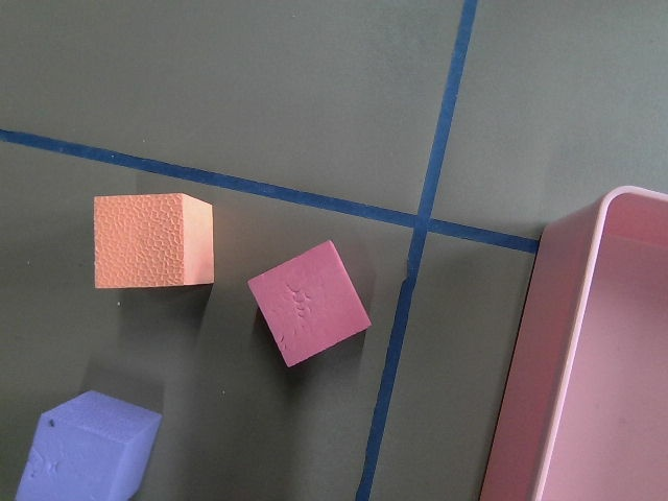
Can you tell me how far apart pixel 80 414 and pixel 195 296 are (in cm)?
11.0

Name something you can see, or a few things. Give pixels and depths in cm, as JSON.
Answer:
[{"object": "magenta cube", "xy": [309, 316], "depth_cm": 30.8}]

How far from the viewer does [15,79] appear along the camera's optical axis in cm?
38.3

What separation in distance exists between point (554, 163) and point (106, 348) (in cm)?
36.9

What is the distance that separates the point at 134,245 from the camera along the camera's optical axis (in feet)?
1.02

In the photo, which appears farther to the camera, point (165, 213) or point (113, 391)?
point (113, 391)

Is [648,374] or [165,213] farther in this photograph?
[648,374]

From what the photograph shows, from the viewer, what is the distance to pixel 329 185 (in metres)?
0.37

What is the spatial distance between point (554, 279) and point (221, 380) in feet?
0.82

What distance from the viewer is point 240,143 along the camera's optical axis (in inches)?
14.66

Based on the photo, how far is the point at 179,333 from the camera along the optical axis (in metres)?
0.37

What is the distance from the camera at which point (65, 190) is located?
1.243 ft

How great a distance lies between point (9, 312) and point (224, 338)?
17.3 cm

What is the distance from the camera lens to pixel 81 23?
0.38m

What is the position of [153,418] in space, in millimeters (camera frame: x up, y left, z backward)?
(-127, 136, -362)

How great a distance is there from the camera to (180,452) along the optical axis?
369mm

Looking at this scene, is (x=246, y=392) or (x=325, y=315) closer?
(x=325, y=315)

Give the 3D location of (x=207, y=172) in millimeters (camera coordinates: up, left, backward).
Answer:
(59, 99, -373)
